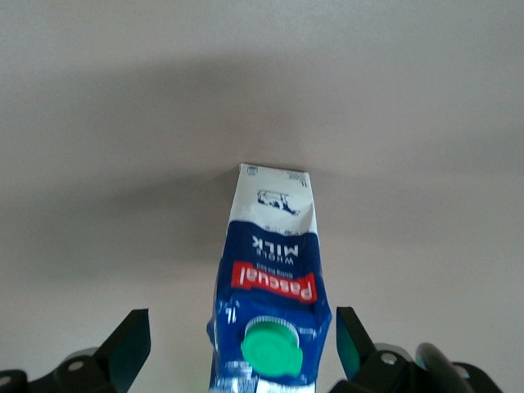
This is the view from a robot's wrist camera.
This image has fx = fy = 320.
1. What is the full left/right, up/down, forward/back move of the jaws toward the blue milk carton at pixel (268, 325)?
right 13 mm, down 14 mm, forward 13 mm
